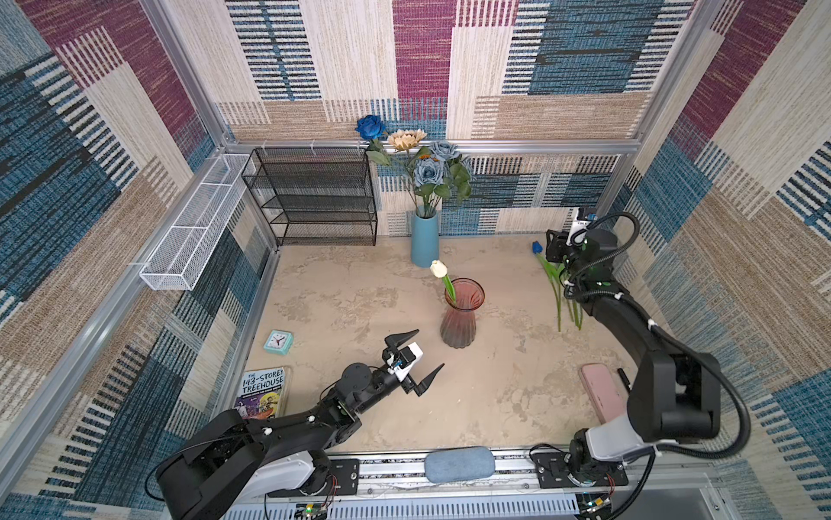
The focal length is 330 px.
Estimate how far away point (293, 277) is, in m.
1.126
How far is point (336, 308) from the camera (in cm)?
104.5
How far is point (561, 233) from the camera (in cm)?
80.5
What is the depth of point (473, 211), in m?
1.208
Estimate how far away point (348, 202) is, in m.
1.163
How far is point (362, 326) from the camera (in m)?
1.001
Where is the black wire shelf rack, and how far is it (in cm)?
(309, 196), 112.9 cm
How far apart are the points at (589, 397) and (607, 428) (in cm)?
27.3
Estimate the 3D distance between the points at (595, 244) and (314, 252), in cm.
92.2
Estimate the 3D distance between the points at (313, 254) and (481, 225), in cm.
63.9
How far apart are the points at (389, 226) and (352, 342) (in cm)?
47.3
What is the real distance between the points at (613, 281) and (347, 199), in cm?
85.1
